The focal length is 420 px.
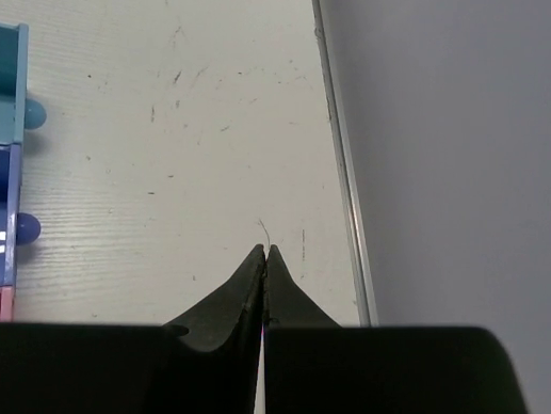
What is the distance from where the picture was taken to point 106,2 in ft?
1.153

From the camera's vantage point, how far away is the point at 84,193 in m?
0.303

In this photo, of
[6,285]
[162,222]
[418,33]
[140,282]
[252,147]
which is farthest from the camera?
[418,33]

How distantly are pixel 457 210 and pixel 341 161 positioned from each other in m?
0.135

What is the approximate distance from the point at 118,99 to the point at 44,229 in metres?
0.118

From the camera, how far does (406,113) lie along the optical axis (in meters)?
0.434

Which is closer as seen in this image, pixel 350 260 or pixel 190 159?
pixel 190 159

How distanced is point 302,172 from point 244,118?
7.5 centimetres

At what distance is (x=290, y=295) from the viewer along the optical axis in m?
0.099

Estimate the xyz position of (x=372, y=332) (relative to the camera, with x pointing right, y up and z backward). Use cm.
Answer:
(0.8, -1.0, -3.3)

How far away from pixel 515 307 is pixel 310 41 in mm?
334

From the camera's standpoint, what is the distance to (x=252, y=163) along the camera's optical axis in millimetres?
381

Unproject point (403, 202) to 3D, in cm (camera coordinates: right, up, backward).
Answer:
(13.3, 0.5, -43.3)

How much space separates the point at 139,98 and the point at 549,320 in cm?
36.8

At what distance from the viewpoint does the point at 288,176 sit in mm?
397

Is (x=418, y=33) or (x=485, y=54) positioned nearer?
(x=485, y=54)

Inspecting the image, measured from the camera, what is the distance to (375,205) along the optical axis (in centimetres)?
45.5

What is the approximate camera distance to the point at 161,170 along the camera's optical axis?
336 mm

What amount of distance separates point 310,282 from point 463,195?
160mm

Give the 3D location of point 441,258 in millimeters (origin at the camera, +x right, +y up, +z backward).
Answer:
(159, -49, -395)

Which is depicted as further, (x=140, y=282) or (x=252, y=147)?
(x=252, y=147)

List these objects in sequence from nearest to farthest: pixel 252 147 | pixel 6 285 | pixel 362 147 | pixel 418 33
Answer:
1. pixel 6 285
2. pixel 252 147
3. pixel 418 33
4. pixel 362 147

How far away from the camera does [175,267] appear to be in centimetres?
32.1
